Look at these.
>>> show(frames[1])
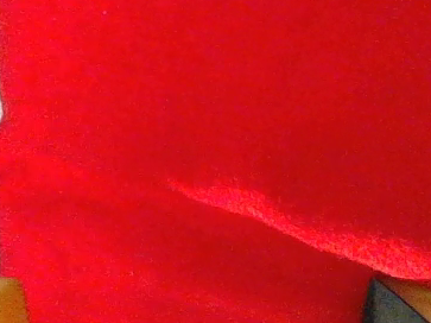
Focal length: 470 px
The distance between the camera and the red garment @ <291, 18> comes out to 9.1 centimeters.
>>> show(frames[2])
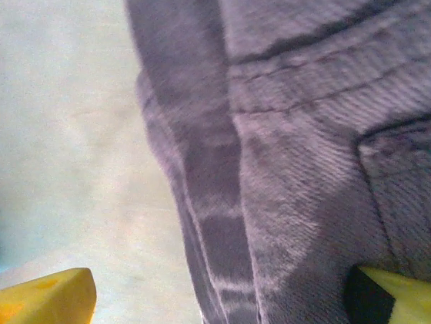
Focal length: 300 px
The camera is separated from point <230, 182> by 11.5 centimeters.
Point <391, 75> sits 7.7 centimeters from the camera.
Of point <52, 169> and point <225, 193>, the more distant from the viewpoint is point <52, 169>.
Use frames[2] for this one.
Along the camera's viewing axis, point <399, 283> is 7.6 centimeters out.
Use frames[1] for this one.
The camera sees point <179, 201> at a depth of 11.4 centimeters.
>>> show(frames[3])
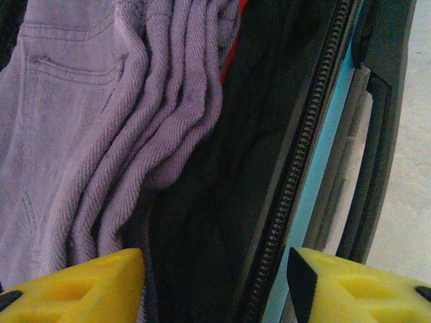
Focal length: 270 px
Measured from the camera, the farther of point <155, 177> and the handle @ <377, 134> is point <155, 177>.
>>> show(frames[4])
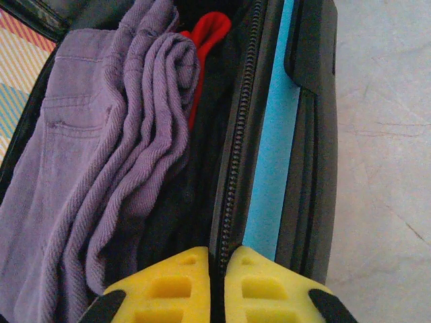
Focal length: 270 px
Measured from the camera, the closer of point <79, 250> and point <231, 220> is point <231, 220>.
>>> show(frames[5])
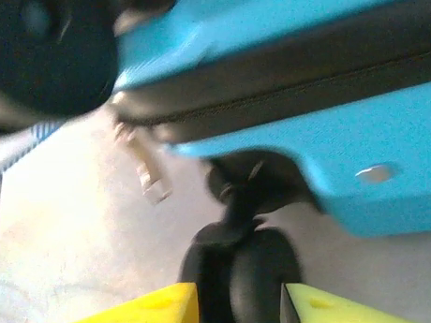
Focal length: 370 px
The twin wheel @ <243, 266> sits 16.0 centimeters from the camera.
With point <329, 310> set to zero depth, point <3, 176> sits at 49.9 centimeters.
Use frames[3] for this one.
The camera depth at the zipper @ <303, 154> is 9.2 centimeters.
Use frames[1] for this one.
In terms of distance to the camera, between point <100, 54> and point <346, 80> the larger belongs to point <100, 54>.
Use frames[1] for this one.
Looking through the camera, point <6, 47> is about 13.0 centimeters away.
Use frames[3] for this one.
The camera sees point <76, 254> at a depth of 10.6 centimeters.
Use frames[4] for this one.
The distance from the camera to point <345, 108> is 17.0 centimeters.
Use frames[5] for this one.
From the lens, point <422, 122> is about 11.6 centimeters away.
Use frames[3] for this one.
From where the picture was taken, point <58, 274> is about 7.2 centimeters away.
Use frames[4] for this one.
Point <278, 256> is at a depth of 9.8 centimeters.
